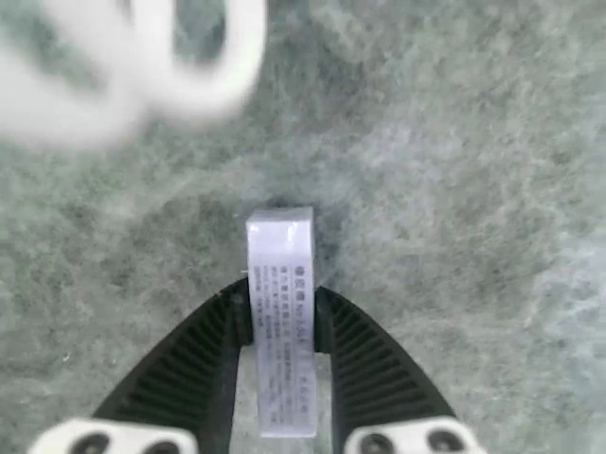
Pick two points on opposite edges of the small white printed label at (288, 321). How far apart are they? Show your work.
Actual size ≈ 1.6 cm
Endpoints: (252, 323), (312, 321)
Size in the image = √((312 − 252)² + (323 − 321)²) = 60 px
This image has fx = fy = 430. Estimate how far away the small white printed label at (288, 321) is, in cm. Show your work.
Distance = focal length × actual size / size in the image = 430 × 1.6 / 60 = 11.5 cm
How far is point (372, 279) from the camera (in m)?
0.13
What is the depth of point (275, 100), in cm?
11.3
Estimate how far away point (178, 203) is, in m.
0.12
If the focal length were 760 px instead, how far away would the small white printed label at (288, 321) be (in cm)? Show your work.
Distance = focal length × actual size / size in the image = 760 × 1.6 / 60 = 20.3 cm
